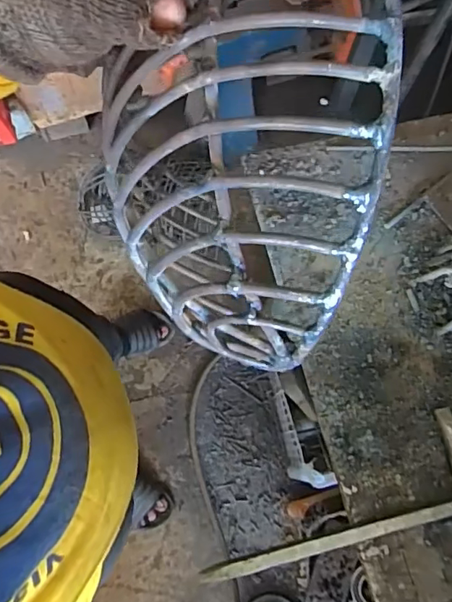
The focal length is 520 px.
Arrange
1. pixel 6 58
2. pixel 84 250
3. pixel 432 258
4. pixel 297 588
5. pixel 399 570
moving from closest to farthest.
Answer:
pixel 6 58, pixel 399 570, pixel 432 258, pixel 297 588, pixel 84 250

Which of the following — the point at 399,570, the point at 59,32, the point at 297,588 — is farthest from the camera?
the point at 297,588

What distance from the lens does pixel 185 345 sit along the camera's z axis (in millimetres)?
1320

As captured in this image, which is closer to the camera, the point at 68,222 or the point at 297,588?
the point at 297,588

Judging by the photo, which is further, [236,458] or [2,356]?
[236,458]

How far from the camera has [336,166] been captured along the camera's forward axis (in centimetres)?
47.3

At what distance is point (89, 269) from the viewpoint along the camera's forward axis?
1354 millimetres

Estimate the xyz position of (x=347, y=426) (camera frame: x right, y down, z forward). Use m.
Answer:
(0.096, 0.098, 0.419)

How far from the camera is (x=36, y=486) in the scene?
0.945 feet

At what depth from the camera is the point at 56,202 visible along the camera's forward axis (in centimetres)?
140.2

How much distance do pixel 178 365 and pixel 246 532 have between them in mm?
403

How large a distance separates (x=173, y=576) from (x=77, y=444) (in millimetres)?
1002

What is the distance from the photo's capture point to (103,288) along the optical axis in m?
1.340

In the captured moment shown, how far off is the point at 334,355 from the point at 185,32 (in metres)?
0.294

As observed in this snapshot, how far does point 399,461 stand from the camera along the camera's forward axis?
416mm

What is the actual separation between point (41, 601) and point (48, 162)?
4.333 ft

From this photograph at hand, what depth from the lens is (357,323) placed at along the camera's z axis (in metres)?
0.441

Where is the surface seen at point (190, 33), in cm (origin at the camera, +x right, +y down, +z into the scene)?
(-1.4, -10.9, 20.6)

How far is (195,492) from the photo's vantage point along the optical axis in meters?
1.226

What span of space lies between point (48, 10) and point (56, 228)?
1.210m

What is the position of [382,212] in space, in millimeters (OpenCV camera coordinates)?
(142, -82, 468)

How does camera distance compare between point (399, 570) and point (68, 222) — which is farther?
point (68, 222)

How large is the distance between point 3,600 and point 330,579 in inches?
34.79
